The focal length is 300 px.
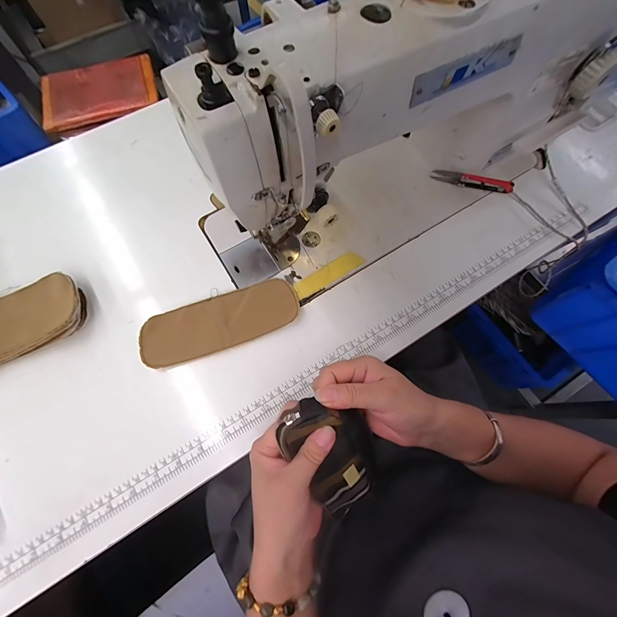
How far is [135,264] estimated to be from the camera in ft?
1.315

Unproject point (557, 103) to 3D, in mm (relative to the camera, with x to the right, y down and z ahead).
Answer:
(305, -251, 371)

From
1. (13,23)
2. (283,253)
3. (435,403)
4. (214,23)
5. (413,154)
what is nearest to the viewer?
(214,23)

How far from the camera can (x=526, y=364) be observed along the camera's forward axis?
2.481ft

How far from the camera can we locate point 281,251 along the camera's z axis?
15.88 inches

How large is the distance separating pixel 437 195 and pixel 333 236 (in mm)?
166

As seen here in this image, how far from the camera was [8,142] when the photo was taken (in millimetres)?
861

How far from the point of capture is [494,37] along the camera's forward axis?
0.235 metres

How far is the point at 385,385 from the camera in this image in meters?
0.269

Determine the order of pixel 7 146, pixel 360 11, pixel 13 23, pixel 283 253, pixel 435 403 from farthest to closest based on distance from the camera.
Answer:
1. pixel 13 23
2. pixel 7 146
3. pixel 283 253
4. pixel 435 403
5. pixel 360 11

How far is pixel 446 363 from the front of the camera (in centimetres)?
51.0

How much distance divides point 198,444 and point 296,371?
0.131m

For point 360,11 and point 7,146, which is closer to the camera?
point 360,11

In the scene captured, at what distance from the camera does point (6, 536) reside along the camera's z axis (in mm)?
301

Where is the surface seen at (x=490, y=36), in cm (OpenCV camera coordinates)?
(13.9, -20.8, 23.3)

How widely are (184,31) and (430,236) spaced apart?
137.6 cm

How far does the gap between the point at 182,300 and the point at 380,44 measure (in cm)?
32.0

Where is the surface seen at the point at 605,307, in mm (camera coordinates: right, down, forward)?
(476, -2, 487)

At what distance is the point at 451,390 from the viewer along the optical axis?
1.627 ft

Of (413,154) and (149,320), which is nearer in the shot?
(149,320)

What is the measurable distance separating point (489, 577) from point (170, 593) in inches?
24.67

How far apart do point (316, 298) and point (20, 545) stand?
1.286ft
